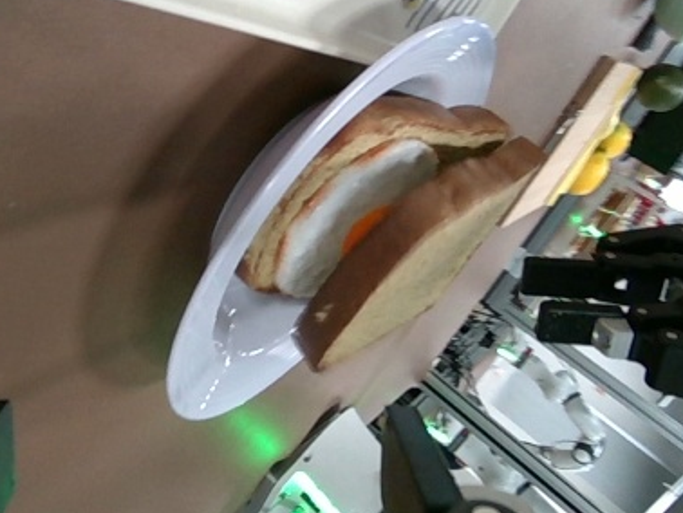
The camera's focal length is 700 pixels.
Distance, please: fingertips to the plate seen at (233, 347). Around 16.3 cm.
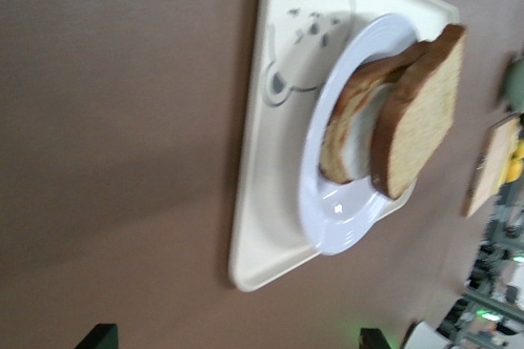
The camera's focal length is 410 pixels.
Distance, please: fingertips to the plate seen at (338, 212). Around 25.7 cm.
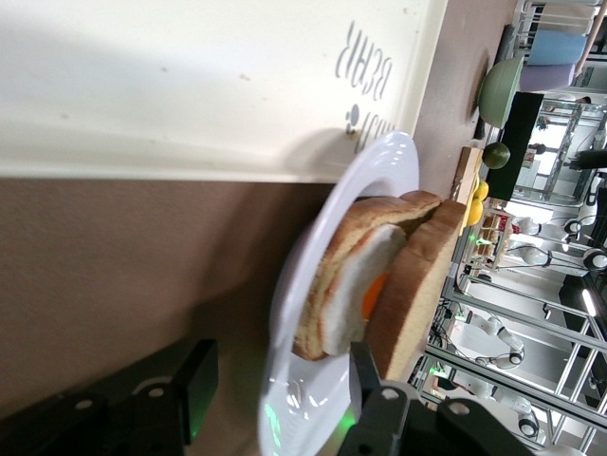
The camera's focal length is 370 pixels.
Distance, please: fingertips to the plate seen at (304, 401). Around 7.6 cm.
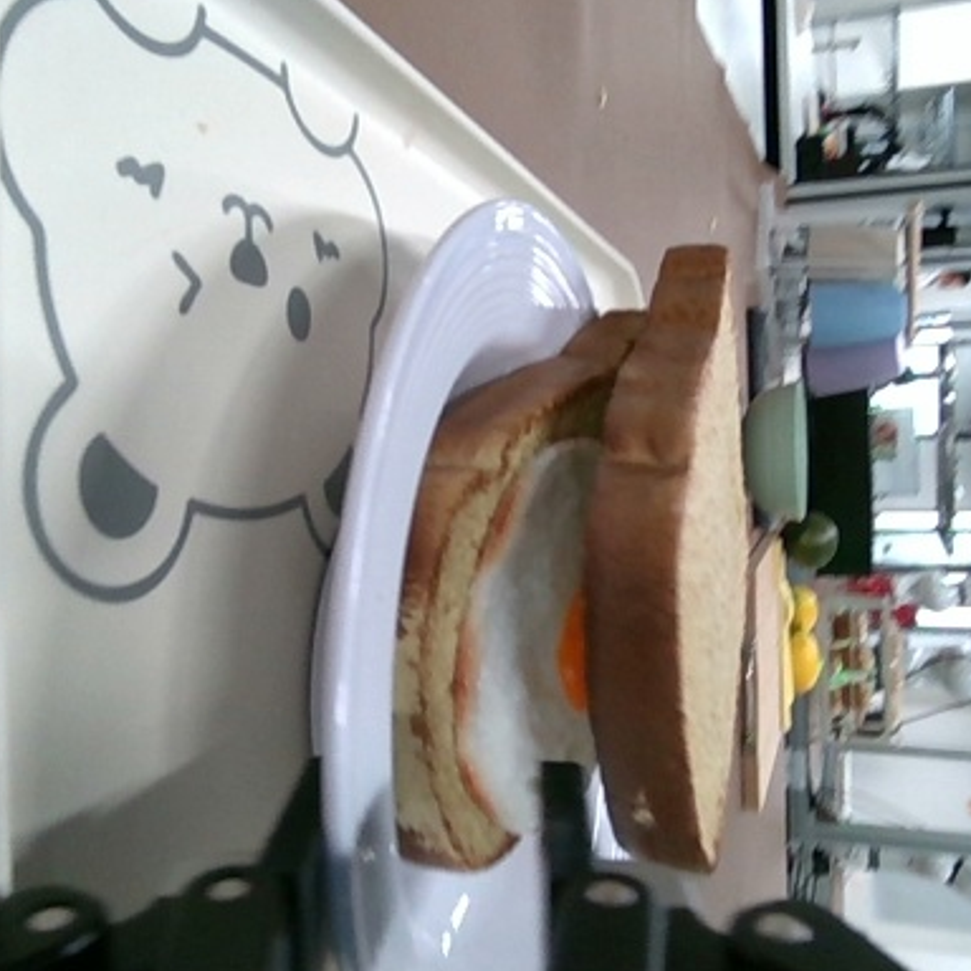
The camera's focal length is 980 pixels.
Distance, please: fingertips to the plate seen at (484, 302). Around 11.0 cm.
